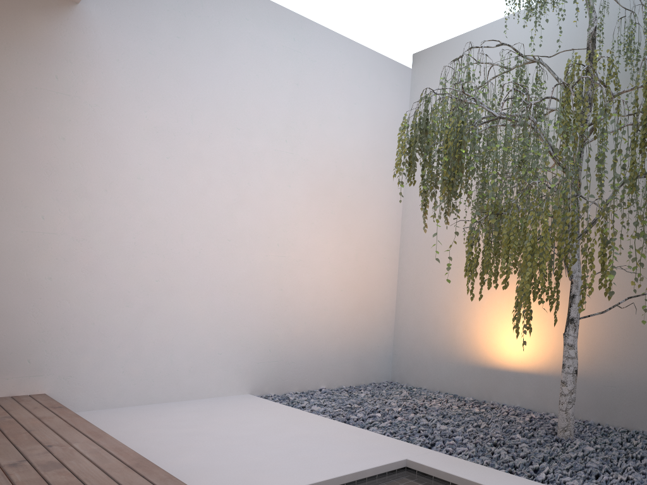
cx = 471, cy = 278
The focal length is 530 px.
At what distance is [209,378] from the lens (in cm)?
403

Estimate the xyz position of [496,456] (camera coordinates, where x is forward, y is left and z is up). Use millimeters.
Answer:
(2934, -147, -983)

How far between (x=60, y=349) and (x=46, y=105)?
4.97 feet

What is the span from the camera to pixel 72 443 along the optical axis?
7.45 ft

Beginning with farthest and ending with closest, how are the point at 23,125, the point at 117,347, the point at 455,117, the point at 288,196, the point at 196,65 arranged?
the point at 288,196 → the point at 196,65 → the point at 117,347 → the point at 23,125 → the point at 455,117

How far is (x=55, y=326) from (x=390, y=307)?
2.71 meters

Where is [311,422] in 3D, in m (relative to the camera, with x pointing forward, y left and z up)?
(3.39, 1.01, -0.92)

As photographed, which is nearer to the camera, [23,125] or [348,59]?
[23,125]

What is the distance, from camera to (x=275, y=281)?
4.42 m

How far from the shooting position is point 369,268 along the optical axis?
515 centimetres

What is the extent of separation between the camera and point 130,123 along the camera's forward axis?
360 cm

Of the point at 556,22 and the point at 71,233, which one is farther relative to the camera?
the point at 556,22

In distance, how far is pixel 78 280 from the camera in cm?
340

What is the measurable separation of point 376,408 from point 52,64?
3.10 m

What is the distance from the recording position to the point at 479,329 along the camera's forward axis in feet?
15.3

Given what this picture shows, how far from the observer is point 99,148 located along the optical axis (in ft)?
11.4

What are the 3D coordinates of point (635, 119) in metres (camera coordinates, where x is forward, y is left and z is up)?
(2.74, -0.82, 0.82)

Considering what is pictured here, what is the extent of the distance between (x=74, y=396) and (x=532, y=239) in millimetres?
3126

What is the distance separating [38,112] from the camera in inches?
127

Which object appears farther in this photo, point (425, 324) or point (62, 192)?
point (425, 324)

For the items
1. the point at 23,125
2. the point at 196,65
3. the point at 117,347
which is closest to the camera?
the point at 23,125

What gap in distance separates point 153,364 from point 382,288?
2.10 meters

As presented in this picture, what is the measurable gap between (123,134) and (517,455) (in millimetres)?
3342
